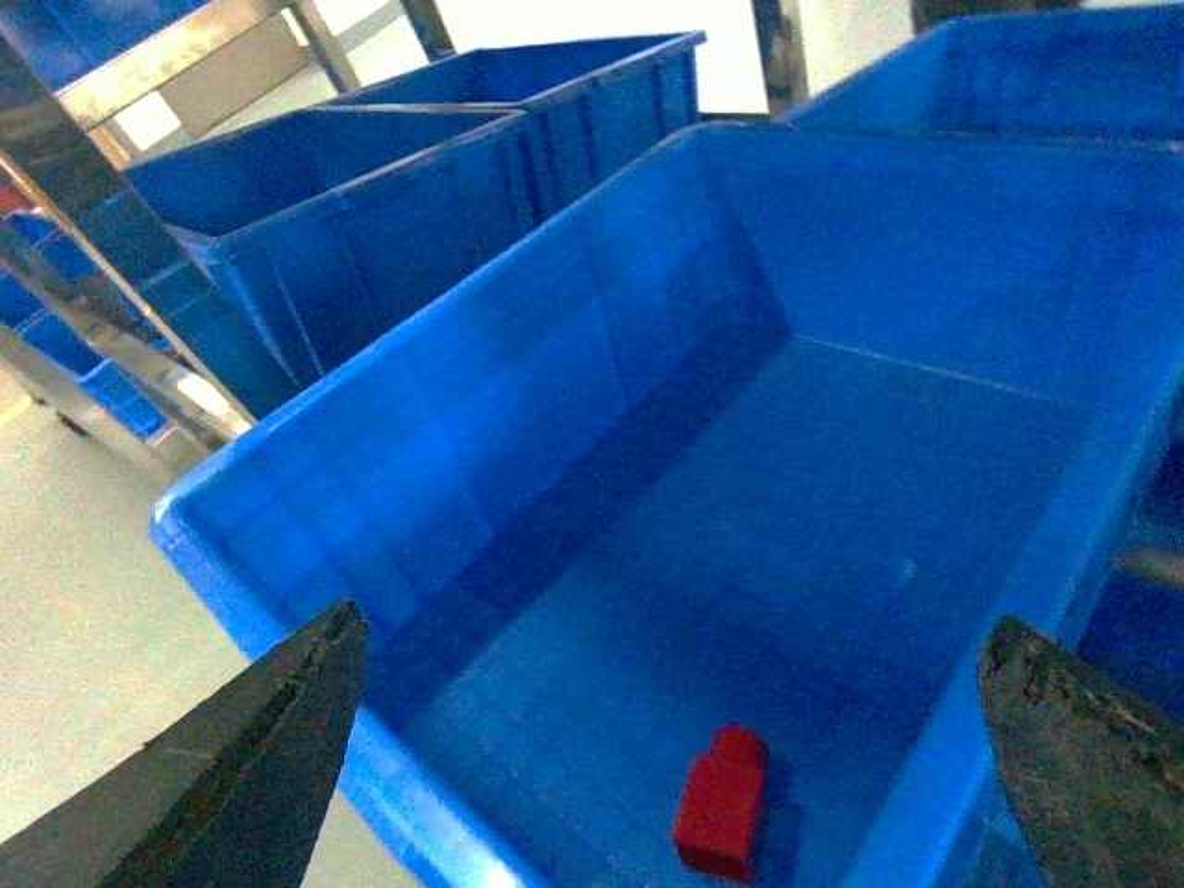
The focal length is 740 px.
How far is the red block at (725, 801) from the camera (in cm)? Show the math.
True span ≈ 3.3 cm
Opposite edges: (683, 796), (762, 807)
Span in the image = √((762 − 683)² + (807 − 796)²) = 80 px
Depth = focal length × true span ÷ span in the image = 740 × 3.3 ÷ 80 = 30.5 cm
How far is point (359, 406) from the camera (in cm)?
37.5
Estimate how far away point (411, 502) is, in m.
0.419
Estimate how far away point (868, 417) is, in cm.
48.9
